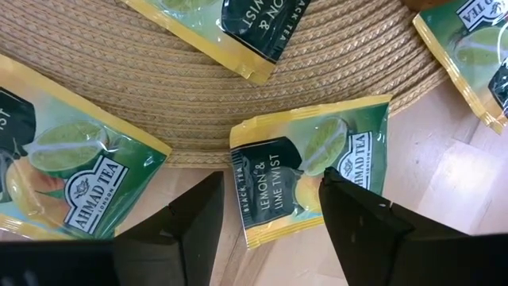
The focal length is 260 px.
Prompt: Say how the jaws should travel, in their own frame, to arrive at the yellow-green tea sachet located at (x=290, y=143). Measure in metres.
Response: 0.006 to the right, 0.015 up, 0.011 forward

